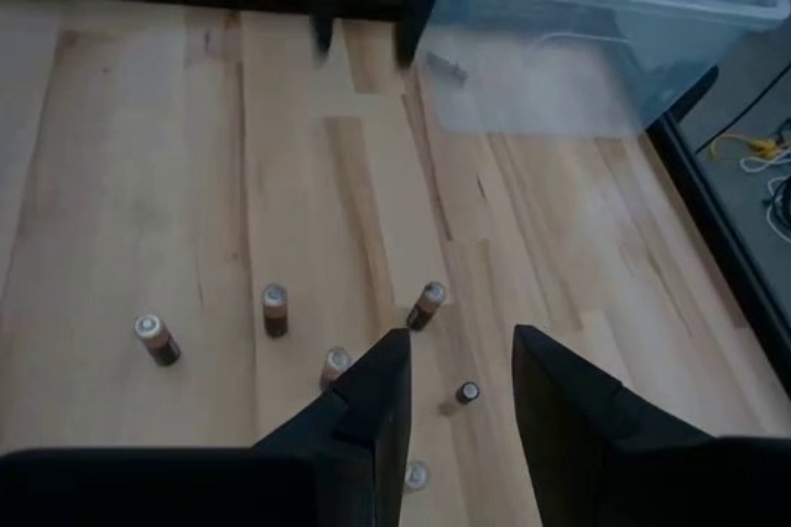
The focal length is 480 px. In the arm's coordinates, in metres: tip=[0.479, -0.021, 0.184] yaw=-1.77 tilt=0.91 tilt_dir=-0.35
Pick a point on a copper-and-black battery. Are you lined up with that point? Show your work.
Copper-and-black battery: at (154, 334)
Spot straight below the gripper: (361, 466)
Offset right in the picture ≈ -0.111 m
Offset up in the picture ≈ 0.051 m
Picture right, in the arm's axes = (cos(yaw), sin(yaw)) = (cos(-1.77), sin(-1.77)) = (-0.198, -0.980)
Picture up, in the arm's axes = (-sin(yaw), cos(yaw)) = (0.980, -0.198)
Move = offset right × picture right + offset up × picture up = -0.111 × (-0.198, -0.980) + 0.051 × (0.980, -0.198) = (0.072, 0.099) m
Target = tip + move = (0.479, -0.021) + (0.072, 0.099) = (0.551, 0.078) m
Distance to move = √(0.072² + 0.099²) = 0.122 m
Lined up (within 0.02 m)? 0.122 ≥ 0.02, so no
